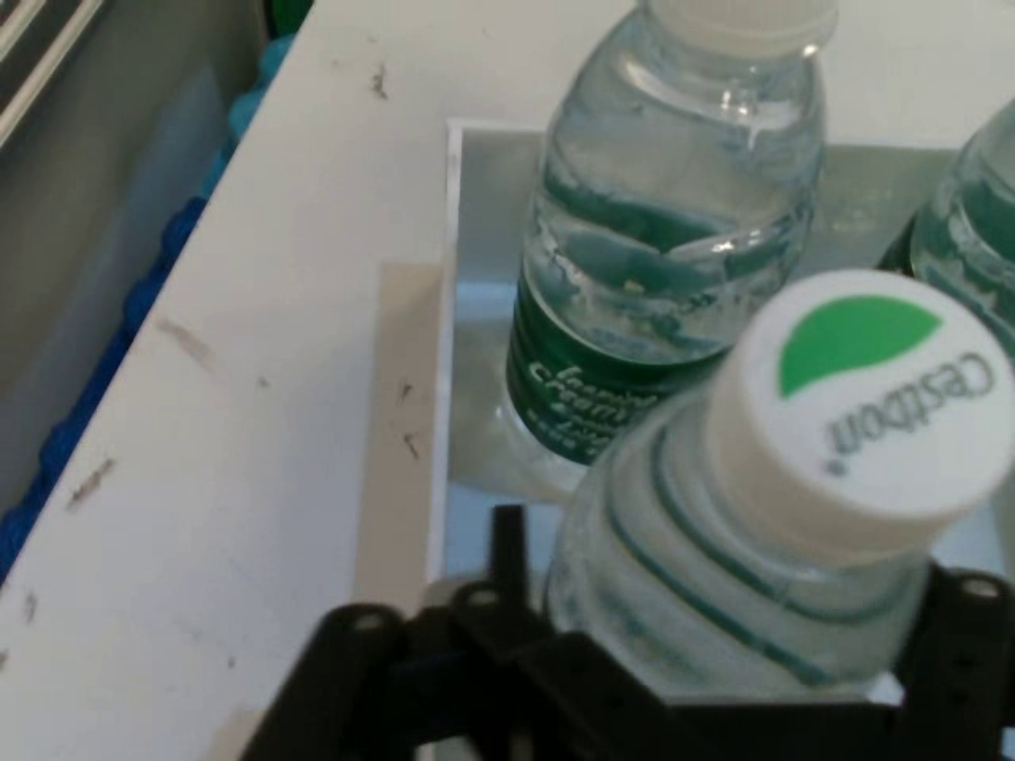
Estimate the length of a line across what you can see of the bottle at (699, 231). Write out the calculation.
Actual span ≈ 5.7 cm
Edges: (532, 202), (799, 249)
Span in pixels = √((799 − 532)² + (249 − 202)²) = 271 px
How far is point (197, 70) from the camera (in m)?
0.752
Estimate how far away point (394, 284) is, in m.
0.336
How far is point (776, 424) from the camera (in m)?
0.108
